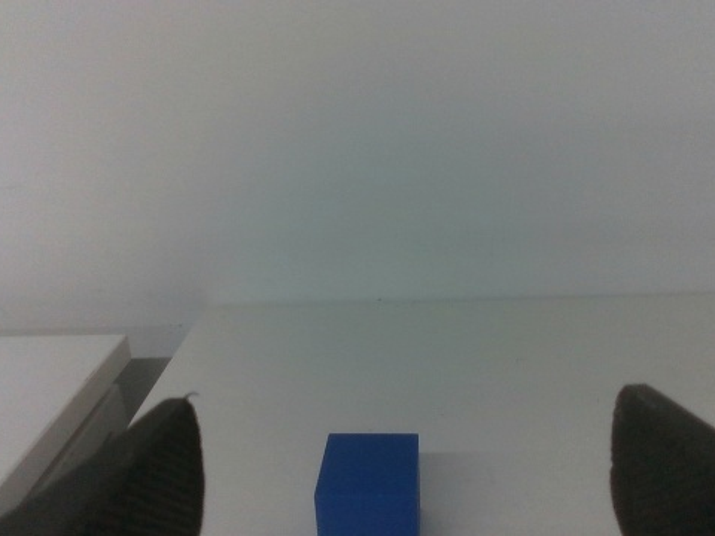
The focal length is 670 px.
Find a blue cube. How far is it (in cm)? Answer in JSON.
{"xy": [370, 477], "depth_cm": 34.8}
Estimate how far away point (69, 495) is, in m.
0.084
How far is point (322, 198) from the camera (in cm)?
62.5
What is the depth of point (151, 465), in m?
0.096
